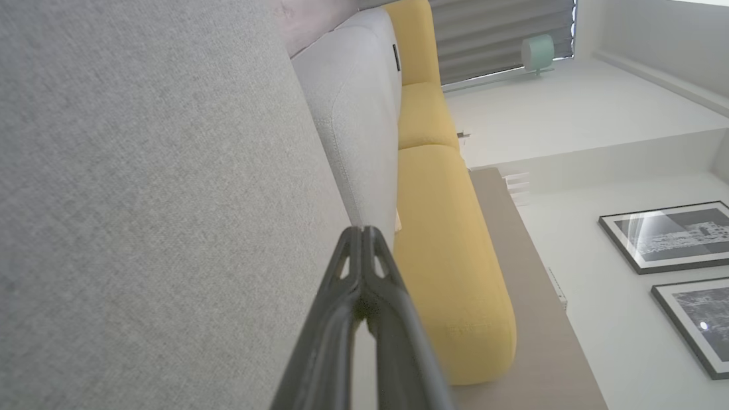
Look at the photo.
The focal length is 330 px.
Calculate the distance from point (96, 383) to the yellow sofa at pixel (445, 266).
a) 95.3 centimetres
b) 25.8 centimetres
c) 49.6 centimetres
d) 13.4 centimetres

a

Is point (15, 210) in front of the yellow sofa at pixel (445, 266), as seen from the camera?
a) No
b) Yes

b

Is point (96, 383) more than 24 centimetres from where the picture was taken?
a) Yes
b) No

b

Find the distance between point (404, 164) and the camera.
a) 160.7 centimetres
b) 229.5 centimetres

a

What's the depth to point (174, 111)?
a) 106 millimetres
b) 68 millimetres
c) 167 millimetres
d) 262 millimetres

c

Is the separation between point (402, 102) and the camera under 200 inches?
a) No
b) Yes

b

